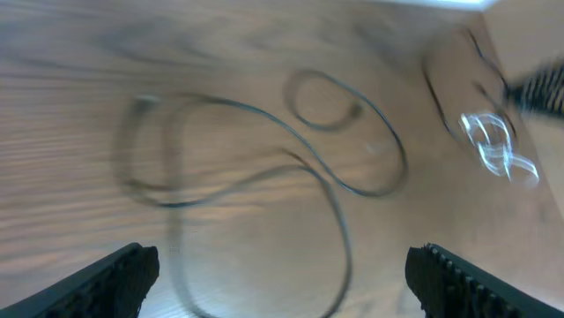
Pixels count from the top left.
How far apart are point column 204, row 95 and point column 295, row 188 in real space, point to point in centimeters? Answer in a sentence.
As the crow flies, point column 204, row 95 to point column 295, row 188 is 18 centimetres.
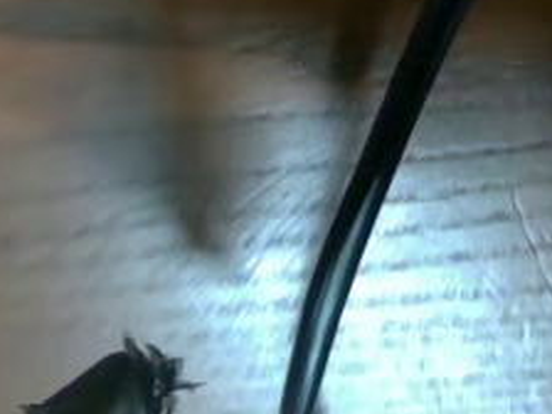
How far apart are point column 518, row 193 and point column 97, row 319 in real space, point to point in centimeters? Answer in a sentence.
As the crow flies, point column 518, row 193 to point column 97, row 319 is 7 centimetres.
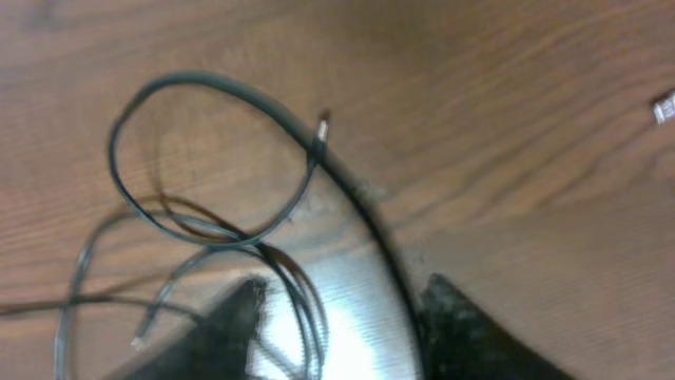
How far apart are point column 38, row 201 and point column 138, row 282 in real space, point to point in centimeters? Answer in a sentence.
As the crow flies, point column 38, row 201 to point column 138, row 282 is 11 centimetres.
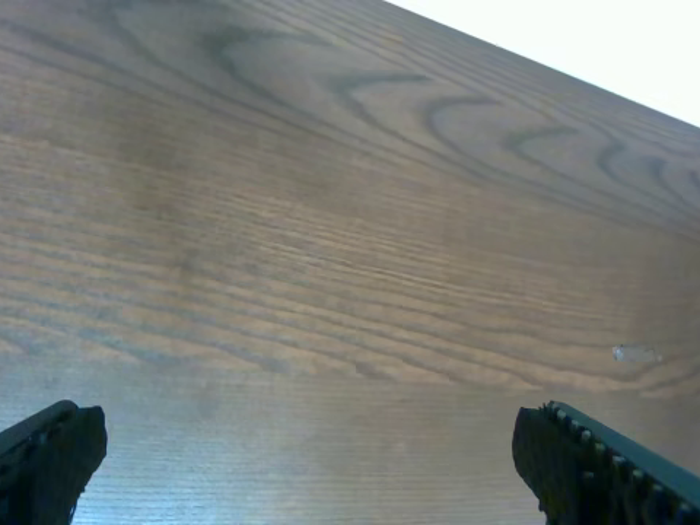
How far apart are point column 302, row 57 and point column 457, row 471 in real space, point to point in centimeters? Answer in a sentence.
As the crow flies, point column 302, row 57 to point column 457, row 471 is 39 centimetres.
